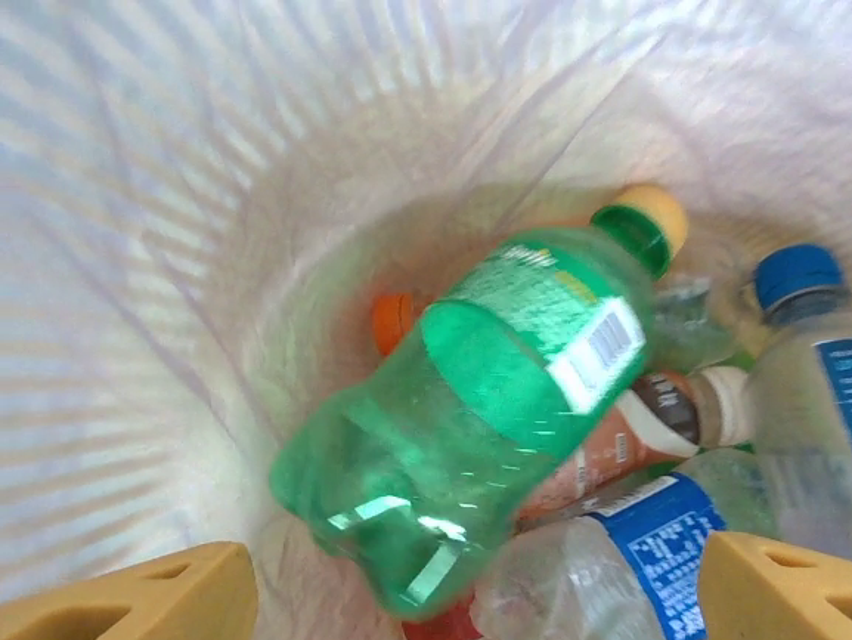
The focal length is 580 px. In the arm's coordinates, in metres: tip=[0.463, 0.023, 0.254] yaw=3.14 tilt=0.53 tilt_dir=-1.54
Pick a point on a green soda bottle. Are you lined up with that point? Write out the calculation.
Green soda bottle: pixel (408, 473)
Where the gripper would land: (474, 503)
Error right in the image ~ -0.016 m
Error up in the image ~ 0.008 m
Image right, in the arm's axes = (cos(yaw), sin(yaw)) = (cos(3.14), sin(3.14)) = (-1.000, 0.002)
Image up, in the arm's axes = (-sin(yaw), cos(yaw)) = (-0.002, -1.000)
Move = error right * image right + error up * image up = -0.016 * (-1.000, 0.002) + 0.008 * (-0.002, -1.000) = (0.016, -0.008) m
New position = tip + move = (0.463, 0.023) + (0.016, -0.008) = (0.479, 0.015) m
Distance to move = sqrt(0.016**2 + (-0.008)**2) = 0.018 m
Lined up (within 0.02 m)? 0.018 < 0.02, so yes
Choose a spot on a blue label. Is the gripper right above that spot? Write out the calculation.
Blue label: pixel (660, 523)
Where the gripper would land: (474, 503)
Error right in the image ~ 0.062 m
Error up in the image ~ -0.016 m
Image right, in the arm's axes = (cos(yaw), sin(yaw)) = (cos(3.14), sin(3.14)) = (-1.000, 0.002)
Image up, in the arm's axes = (-sin(yaw), cos(yaw)) = (-0.002, -1.000)
Move = error right * image right + error up * image up = 0.062 * (-1.000, 0.002) + (-0.016) * (-0.002, -1.000) = (-0.062, 0.016) m
New position = tip + move = (0.463, 0.023) + (-0.062, 0.016) = (0.401, 0.039) m
Distance to move = sqrt((-0.062)**2 + 0.016**2) = 0.064 m
Lined up (within 0.02 m)? 0.064 >= 0.02, so no
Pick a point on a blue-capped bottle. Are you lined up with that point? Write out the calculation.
Blue-capped bottle: pixel (848, 383)
Where the gripper would land: (474, 503)
Error right in the image ~ 0.113 m
Error up in the image ~ 0.031 m
Image right, in the arm's axes = (cos(yaw), sin(yaw)) = (cos(3.14), sin(3.14)) = (-1.000, 0.002)
Image up, in the arm's axes = (-sin(yaw), cos(yaw)) = (-0.002, -1.000)
Move = error right * image right + error up * image up = 0.113 * (-1.000, 0.002) + 0.031 * (-0.002, -1.000) = (-0.113, -0.031) m
New position = tip + move = (0.463, 0.023) + (-0.113, -0.031) = (0.350, -0.008) m
Distance to move = sqrt((-0.113)**2 + (-0.031)**2) = 0.117 m
Lined up (within 0.02 m)? 0.117 >= 0.02, so no
